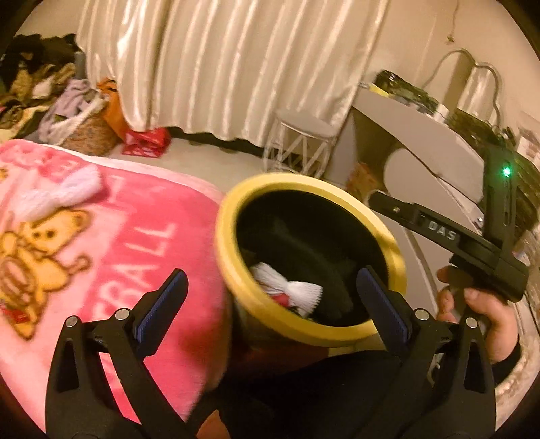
the spot at (155, 91)/the spot at (199, 197) closer to camera	the spot at (199, 197)
pink bear blanket position in the image	(135, 243)
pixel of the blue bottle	no blue bottle in this image
